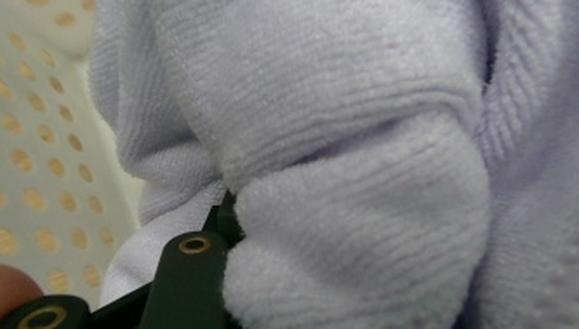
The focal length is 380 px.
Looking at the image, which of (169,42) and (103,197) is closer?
(169,42)

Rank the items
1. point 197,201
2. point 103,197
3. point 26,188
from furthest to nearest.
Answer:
point 103,197, point 26,188, point 197,201

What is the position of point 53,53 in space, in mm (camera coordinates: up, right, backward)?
(53, -112, -182)

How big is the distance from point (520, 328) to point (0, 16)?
204 mm

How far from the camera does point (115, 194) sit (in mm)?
177

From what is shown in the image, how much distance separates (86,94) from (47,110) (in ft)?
0.11

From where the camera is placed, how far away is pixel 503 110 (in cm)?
6.0

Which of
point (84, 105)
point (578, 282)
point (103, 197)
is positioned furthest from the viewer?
point (84, 105)

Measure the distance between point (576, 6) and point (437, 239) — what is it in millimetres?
39

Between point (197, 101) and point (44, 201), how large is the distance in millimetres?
98

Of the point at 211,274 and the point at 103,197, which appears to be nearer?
the point at 211,274

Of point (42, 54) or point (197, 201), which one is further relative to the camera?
point (42, 54)

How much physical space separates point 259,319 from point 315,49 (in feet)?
0.14

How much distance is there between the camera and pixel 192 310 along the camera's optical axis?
0.06 meters

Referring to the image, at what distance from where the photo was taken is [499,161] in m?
0.06

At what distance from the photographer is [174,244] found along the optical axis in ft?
0.26

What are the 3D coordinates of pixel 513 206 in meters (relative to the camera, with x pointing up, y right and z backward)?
(-0.007, 0.037, -0.061)

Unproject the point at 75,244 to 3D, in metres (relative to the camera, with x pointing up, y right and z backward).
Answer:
(-0.030, -0.079, -0.139)

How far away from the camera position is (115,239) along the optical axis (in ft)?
0.53

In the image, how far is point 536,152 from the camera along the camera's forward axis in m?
0.06

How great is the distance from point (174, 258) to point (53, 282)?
7.5 cm

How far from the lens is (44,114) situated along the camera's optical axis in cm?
15.7

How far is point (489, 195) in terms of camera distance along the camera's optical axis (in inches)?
2.41
